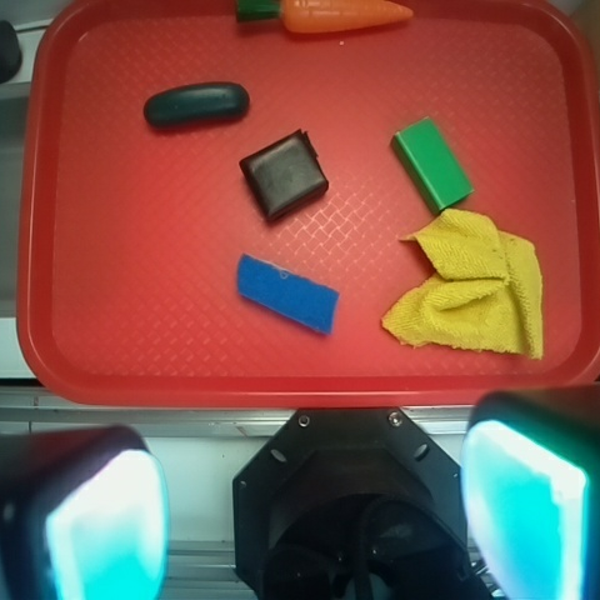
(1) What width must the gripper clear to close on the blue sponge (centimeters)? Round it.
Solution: 3 centimeters
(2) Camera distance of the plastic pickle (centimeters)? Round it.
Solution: 26 centimeters
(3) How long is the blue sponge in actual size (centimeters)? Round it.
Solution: 6 centimeters
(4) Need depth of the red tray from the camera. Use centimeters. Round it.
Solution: 26 centimeters
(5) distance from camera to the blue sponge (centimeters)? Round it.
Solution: 26 centimeters
